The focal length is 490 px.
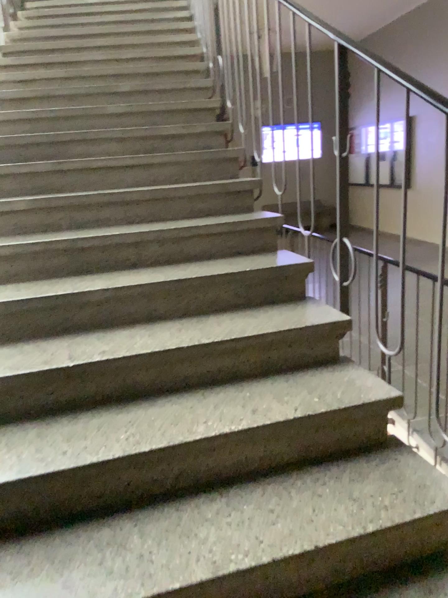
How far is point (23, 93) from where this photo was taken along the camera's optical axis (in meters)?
3.33

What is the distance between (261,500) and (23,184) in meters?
1.97

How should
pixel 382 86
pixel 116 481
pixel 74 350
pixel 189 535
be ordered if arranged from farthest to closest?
pixel 74 350, pixel 382 86, pixel 116 481, pixel 189 535

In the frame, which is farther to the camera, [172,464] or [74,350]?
[74,350]

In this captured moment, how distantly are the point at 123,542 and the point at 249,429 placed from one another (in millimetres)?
428

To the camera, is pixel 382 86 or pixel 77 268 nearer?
pixel 382 86

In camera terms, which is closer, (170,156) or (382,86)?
(382,86)

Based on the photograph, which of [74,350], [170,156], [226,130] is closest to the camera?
[74,350]

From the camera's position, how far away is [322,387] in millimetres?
1589

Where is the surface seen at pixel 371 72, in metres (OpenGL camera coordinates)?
(0.45, 0.67, -1.49)

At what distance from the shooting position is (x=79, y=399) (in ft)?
5.22

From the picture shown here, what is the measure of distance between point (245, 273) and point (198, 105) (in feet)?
5.77

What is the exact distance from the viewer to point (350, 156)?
1.56 metres

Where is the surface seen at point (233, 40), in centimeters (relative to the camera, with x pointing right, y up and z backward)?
(6, 138, -269)

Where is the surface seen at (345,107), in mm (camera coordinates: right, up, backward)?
(408, 616, -1642)

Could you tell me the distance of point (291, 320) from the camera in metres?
1.76

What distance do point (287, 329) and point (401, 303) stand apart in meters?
0.38

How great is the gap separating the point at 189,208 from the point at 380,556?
1677mm

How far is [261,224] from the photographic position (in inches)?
87.8

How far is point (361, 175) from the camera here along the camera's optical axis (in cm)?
153

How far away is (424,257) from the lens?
1.48 m

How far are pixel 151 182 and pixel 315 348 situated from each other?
1.28m

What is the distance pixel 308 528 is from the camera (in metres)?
1.19
